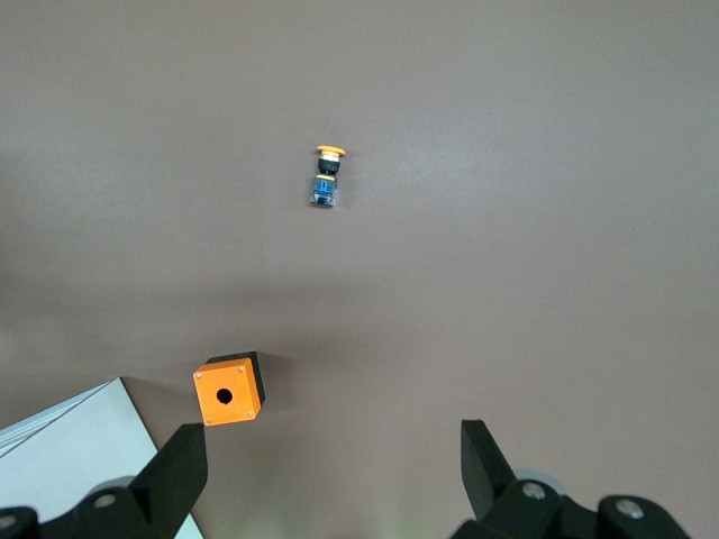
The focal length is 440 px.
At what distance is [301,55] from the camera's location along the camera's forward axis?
585mm

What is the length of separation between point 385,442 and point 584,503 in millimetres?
324

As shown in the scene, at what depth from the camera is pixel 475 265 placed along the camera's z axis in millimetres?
620

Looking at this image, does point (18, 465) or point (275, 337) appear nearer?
point (18, 465)

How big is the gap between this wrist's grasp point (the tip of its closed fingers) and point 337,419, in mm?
518

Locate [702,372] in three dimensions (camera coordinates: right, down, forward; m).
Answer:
(0.502, 0.149, 0.635)

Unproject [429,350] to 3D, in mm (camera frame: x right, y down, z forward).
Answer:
(99, 117, 638)

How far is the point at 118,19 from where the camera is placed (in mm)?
582

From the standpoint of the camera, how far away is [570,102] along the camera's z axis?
587 millimetres

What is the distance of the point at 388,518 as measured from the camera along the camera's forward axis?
2.218 ft

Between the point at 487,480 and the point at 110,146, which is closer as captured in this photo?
the point at 487,480

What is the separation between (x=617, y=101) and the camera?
0.586 metres

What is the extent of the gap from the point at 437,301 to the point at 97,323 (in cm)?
50.2

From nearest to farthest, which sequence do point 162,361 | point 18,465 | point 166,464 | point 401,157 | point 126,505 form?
1. point 126,505
2. point 166,464
3. point 18,465
4. point 401,157
5. point 162,361

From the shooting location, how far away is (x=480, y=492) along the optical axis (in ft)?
0.413

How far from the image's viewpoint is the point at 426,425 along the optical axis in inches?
25.74

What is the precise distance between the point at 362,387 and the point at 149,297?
1.113 ft

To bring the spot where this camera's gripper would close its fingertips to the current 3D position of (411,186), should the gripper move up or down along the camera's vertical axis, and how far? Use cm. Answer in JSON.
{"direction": "up", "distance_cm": 17.7}

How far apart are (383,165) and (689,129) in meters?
0.421

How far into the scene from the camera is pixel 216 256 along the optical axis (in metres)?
0.623

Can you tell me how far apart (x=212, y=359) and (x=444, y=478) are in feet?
1.297

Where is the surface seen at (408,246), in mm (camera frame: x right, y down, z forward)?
(65, -35, 618)

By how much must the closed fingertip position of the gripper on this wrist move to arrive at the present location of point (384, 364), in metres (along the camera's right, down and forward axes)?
(0.044, 0.078, 0.478)

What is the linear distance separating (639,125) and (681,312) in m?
0.275

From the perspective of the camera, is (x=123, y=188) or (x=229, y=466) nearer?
(x=123, y=188)

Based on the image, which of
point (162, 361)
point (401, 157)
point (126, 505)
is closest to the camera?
point (126, 505)

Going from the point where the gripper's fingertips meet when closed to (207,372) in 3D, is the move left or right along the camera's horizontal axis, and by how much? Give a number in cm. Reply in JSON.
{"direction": "left", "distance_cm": 19.8}
